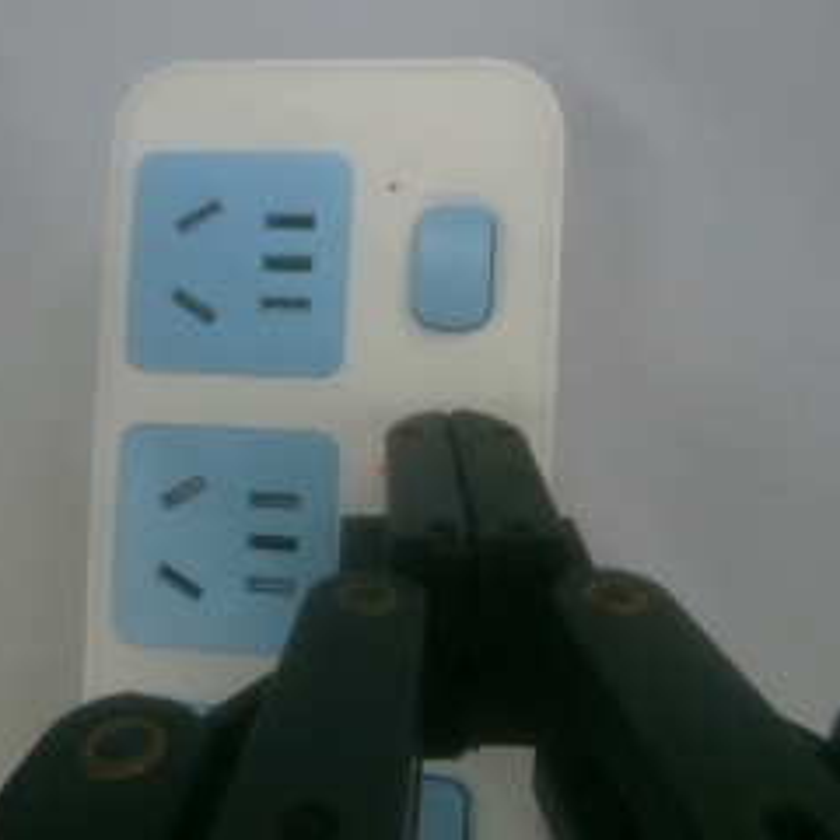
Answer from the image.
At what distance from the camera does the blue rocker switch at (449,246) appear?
Its depth is about 11.0 centimeters.
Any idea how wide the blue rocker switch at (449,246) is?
Somewhere near 1.1 centimeters.
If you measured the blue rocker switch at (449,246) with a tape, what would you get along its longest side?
About 1.8 centimeters, I think.
